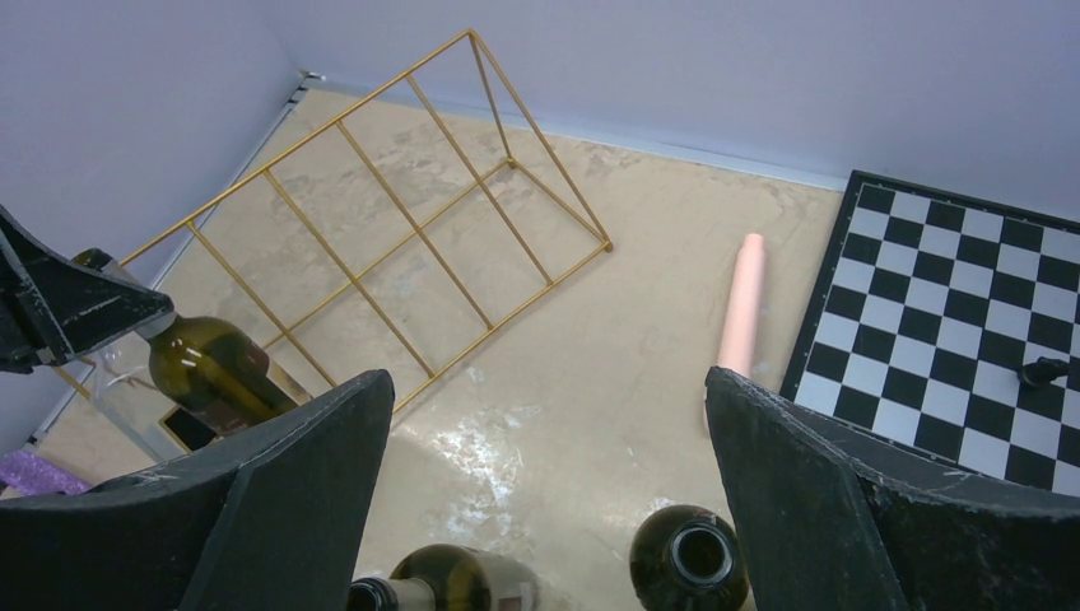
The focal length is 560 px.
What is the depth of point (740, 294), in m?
0.585
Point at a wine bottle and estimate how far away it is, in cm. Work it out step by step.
Position in the image: (215, 372)
Edges: (183, 408), (247, 338)
Size in pixels = √((247 − 183)² + (408 − 338)²) = 95 px
Physical size ≈ 7.2 cm
Distance = focal length × physical size / size in pixels = 560 × 7.2 / 95 = 42.4 cm
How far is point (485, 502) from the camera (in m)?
0.560
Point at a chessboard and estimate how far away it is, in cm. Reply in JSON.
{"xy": [943, 306], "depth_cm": 55.3}
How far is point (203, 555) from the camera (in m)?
0.065
